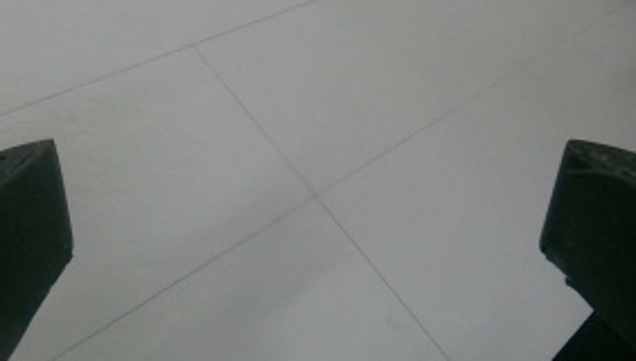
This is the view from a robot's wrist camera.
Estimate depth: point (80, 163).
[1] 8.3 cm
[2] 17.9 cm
2
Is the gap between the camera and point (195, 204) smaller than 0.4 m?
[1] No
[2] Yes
2
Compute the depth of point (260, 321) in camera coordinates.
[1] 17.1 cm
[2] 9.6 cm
1
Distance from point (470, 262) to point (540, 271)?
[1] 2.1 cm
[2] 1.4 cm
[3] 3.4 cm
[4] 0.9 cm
3
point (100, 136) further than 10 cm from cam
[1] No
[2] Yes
2
